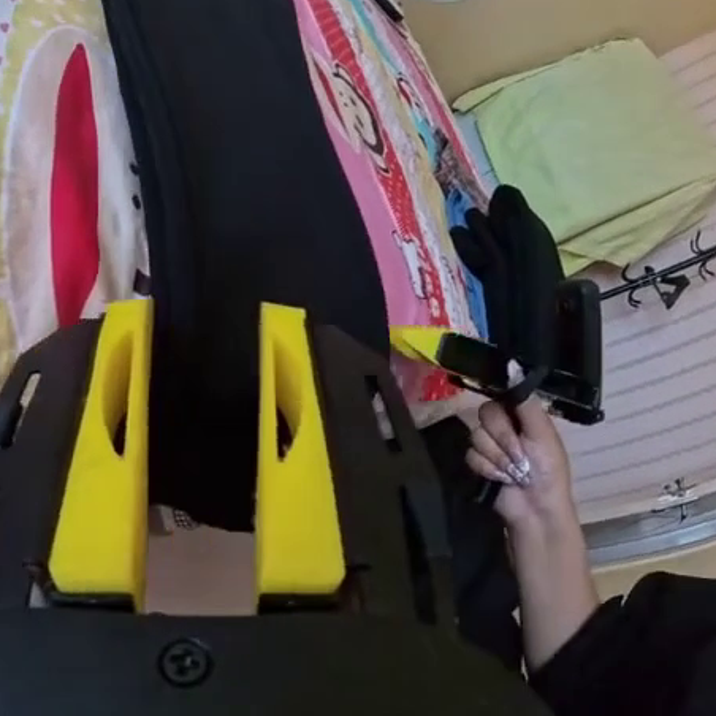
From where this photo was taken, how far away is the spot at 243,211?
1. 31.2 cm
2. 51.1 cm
1
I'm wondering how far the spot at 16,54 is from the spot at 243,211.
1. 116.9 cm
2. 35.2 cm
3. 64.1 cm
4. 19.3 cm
4
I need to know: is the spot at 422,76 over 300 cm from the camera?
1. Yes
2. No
2
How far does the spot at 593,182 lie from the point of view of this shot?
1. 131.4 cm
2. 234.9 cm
2
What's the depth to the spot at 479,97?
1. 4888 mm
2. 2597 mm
2
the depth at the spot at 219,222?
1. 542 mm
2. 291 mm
2
